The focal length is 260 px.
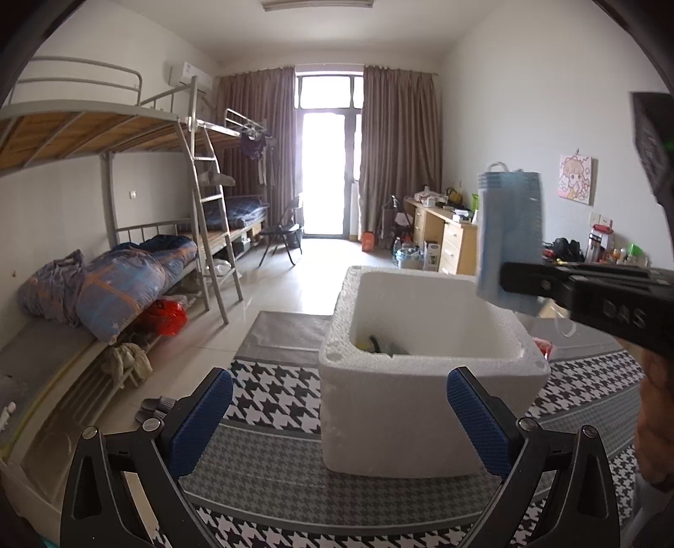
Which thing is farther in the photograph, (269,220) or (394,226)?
(269,220)

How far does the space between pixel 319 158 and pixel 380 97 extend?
130.9 cm

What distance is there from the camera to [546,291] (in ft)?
0.363

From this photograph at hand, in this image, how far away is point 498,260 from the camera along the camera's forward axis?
14.3 centimetres

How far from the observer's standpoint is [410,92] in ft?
9.226

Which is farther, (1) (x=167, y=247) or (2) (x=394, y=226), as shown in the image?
(2) (x=394, y=226)

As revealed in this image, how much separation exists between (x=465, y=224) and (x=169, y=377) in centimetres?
216.3

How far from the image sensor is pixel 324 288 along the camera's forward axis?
239.6cm

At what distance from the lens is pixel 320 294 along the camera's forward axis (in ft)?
7.451

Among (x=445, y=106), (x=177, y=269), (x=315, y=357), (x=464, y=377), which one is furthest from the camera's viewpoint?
(x=445, y=106)

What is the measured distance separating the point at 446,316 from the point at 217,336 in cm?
167.0

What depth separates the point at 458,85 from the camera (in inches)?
87.45

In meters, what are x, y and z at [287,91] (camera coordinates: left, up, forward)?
(0.743, 2.885, 2.822)

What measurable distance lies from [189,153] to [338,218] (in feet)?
8.946

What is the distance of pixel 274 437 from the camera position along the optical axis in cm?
26.3

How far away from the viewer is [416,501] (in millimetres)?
190

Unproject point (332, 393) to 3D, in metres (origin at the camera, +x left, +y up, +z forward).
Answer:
(0.004, -0.066, 0.164)
